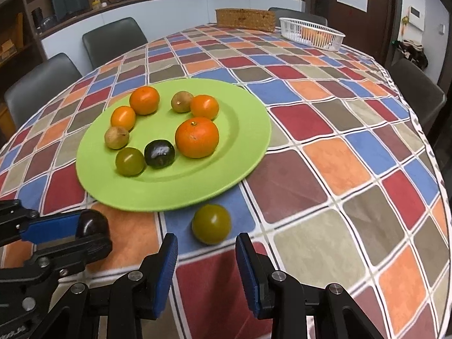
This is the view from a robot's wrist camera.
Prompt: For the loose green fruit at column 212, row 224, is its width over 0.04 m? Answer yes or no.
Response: No.

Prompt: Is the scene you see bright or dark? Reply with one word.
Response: Bright

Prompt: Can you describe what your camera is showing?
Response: Black gripper fingers reach toward a small round green fruit on a table with a colourful tile pattern, next to a green plate holding orange, green and dark fruits, with baskets and chairs behind.

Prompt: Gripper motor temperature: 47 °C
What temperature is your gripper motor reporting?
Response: My gripper motor is reporting 47 °C.

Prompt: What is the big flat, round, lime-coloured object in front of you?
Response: A green plate

